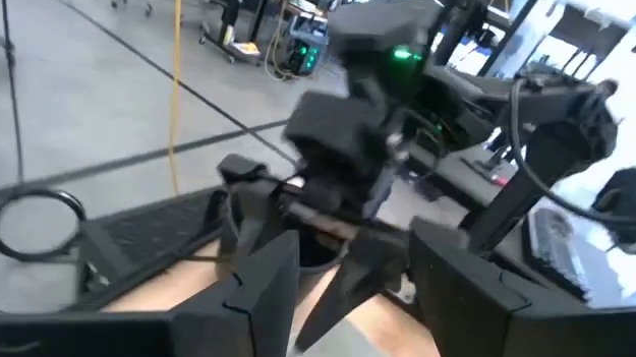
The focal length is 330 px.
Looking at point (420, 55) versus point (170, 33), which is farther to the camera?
point (170, 33)

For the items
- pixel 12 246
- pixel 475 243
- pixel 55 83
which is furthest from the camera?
pixel 55 83

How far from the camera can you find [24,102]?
1958mm

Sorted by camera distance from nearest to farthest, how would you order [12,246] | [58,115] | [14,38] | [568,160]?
1. [568,160]
2. [12,246]
3. [58,115]
4. [14,38]

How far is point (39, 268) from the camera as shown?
1242 mm

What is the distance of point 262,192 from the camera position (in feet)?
0.741

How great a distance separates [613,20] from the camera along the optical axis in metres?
4.066

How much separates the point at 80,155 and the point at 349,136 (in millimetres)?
2086

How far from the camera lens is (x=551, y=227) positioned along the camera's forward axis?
100.5cm

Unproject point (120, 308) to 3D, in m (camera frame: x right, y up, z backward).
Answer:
(-0.238, -0.157, -0.394)

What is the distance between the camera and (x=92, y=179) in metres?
1.695

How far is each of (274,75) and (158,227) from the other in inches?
150.01

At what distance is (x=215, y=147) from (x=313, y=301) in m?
2.079

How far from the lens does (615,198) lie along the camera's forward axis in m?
2.837

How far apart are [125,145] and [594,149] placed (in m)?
2.232

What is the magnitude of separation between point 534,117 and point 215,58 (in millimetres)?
4158

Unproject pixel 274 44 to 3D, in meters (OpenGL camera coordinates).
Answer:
(-0.587, 1.807, -4.454)

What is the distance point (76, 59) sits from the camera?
261.8cm

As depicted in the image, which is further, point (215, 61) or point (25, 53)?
point (215, 61)

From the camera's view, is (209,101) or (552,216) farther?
(209,101)

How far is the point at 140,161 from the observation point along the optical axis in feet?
6.476

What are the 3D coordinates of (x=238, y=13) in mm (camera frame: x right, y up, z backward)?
(-994, 2066, -4147)

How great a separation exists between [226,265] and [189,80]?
123.64 inches
